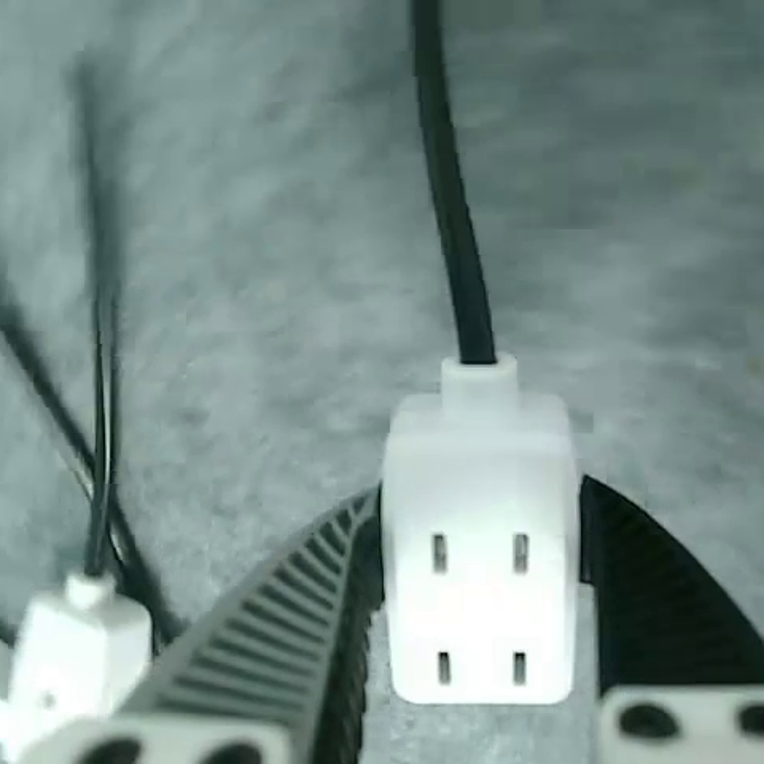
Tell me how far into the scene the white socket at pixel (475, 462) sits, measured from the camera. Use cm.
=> Its depth is about 11.0 cm.
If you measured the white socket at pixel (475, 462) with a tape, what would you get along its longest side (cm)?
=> I'd guess 5.6 cm.
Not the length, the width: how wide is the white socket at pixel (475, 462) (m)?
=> It's about 0.031 m across.
